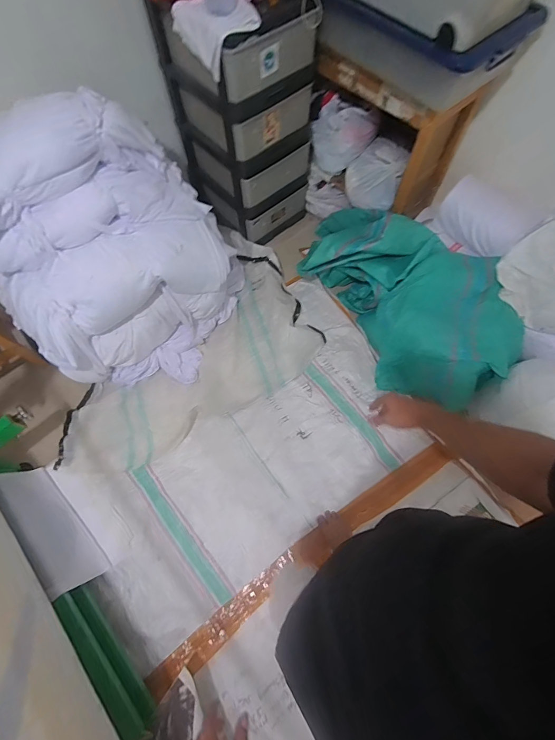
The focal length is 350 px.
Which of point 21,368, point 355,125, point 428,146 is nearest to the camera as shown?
point 428,146

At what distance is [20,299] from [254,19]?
1.14 m

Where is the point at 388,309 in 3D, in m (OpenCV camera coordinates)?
(0.448, -0.246, 1.398)

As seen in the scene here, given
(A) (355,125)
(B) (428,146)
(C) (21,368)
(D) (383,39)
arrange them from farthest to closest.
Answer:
(C) (21,368) > (A) (355,125) > (B) (428,146) > (D) (383,39)

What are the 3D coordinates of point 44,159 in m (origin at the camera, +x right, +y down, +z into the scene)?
(-0.696, -0.629, 1.037)

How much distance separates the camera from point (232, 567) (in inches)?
50.43

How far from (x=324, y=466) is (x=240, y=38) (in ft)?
4.79

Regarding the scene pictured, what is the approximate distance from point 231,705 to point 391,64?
211.3 centimetres

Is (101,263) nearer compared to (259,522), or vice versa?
(101,263)

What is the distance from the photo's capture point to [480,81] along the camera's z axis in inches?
41.53

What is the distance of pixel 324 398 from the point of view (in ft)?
5.00

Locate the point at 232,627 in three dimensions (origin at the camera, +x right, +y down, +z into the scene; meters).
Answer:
(-0.154, 0.890, 1.198)

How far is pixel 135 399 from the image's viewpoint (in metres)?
1.49

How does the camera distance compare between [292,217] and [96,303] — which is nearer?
[96,303]

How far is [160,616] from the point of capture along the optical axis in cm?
121.3

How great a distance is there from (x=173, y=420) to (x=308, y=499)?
64.6 centimetres

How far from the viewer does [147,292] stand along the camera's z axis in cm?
126.7

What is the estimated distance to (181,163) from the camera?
179.3 cm

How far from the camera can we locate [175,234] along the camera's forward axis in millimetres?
1274

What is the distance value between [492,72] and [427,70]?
0.20m

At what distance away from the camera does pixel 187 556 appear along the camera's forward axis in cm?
129.4

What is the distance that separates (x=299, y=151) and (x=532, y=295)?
45.13 inches

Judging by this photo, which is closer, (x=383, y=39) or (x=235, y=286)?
(x=383, y=39)
